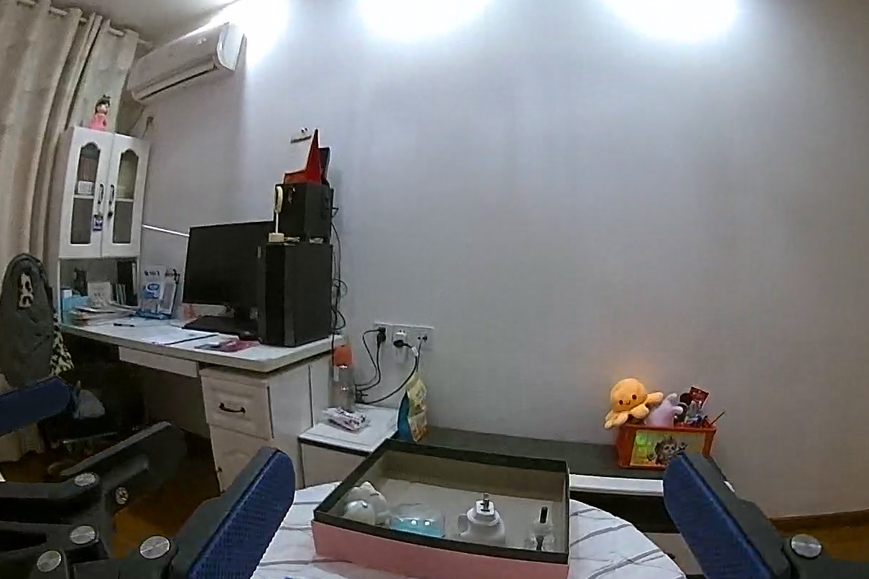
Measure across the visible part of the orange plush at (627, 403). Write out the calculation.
True size ≈ 18.3 cm
Opposite edges: (605, 426), (644, 386)
Size in the image = √((644 − 605)² + (426 − 386)²) = 56 px
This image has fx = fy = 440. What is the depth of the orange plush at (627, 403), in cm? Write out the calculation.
Distance from the camera = focal length × true size / size in the image = 440 × 18.3 / 56 = 143.8 cm
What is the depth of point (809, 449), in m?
1.397
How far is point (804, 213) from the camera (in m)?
1.317
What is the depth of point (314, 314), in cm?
152.7
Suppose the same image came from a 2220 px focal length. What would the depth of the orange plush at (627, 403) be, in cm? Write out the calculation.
Distance from the camera = focal length × true size / size in the image = 2220 × 18.3 / 56 = 725.5 cm
